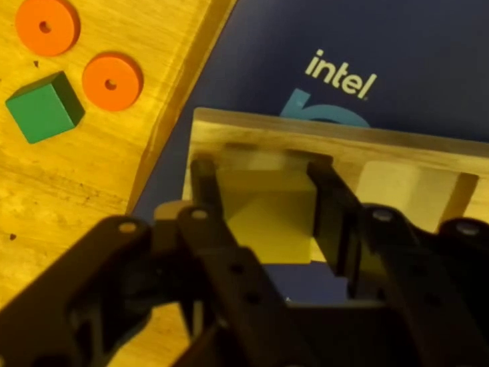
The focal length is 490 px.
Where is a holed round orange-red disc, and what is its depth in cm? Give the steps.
Position in the image: (47, 15)
Edge pixels: (17, 32), (78, 17)
Size in the image = sqrt((78 - 17)^2 + (32 - 17)^2) = 63 px
True size: about 3.8 cm
Distance = focal length * true size / size in the image = 490 * 3.8 / 63 = 29.6 cm
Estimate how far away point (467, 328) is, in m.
0.08
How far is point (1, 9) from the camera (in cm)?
29.5
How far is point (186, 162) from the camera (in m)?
0.19
